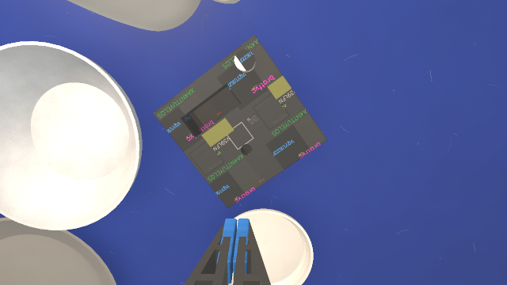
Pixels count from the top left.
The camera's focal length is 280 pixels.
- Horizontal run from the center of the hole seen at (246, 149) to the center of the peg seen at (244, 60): 6.3 cm
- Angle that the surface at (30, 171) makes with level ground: 51°
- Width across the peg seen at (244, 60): 1.3 cm
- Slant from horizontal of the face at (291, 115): 0°
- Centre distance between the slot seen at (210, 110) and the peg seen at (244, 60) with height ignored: 4.3 cm
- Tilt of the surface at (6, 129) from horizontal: 52°
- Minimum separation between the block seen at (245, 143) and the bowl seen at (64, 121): 1.7 cm
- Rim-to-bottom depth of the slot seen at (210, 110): 2.9 cm
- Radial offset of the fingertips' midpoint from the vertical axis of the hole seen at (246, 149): 2.4 cm
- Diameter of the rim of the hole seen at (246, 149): 0.9 cm
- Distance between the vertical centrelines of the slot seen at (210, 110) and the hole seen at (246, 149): 3.9 cm
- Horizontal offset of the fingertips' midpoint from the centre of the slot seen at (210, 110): 5.9 cm
